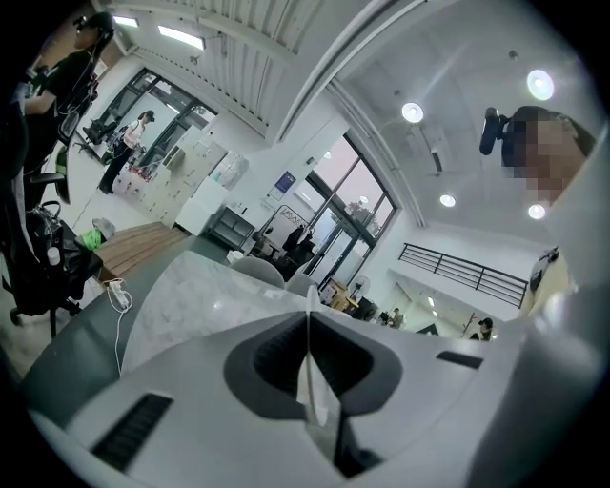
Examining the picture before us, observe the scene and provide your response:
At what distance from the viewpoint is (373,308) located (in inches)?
167.76

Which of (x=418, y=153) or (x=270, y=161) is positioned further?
(x=418, y=153)

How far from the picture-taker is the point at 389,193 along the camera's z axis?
483.9 centimetres

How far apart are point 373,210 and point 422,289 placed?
3.467 metres

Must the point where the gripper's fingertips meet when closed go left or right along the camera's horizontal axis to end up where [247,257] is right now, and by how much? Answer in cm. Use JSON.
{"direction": "left", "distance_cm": 25.8}

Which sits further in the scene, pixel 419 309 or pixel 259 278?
pixel 419 309

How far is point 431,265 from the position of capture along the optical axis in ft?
13.432

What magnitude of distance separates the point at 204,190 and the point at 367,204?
4.618m

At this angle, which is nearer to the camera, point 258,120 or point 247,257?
point 247,257

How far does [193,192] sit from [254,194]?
3.884 feet

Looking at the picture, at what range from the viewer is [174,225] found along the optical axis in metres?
2.016

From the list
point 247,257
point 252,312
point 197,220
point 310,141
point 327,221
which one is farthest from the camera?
point 327,221

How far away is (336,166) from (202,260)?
14.102ft

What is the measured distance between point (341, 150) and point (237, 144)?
2884 millimetres

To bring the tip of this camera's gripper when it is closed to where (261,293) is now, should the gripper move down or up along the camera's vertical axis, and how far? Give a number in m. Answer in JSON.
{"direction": "down", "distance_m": 0.130}

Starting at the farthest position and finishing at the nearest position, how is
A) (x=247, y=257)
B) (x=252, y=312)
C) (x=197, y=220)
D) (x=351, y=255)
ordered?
(x=351, y=255) > (x=197, y=220) > (x=247, y=257) > (x=252, y=312)

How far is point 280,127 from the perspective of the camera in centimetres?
201.3

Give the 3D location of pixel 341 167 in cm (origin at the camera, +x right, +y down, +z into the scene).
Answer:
(105.4, -223.1, 391.4)

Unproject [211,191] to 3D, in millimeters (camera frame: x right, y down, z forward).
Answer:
(-1630, -883, 2133)

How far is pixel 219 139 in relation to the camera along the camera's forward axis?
2314 mm

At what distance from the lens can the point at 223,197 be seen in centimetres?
225.0

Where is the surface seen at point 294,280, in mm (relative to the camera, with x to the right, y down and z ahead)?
(-91, 291, 1068)

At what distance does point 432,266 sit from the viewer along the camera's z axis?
405.1cm

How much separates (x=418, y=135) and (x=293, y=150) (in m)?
3.402

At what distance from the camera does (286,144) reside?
9.507ft

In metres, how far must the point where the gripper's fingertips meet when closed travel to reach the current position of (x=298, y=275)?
1.038

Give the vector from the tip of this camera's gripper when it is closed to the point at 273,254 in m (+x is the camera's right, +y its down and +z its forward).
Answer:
(-0.588, 0.151, 2.372)
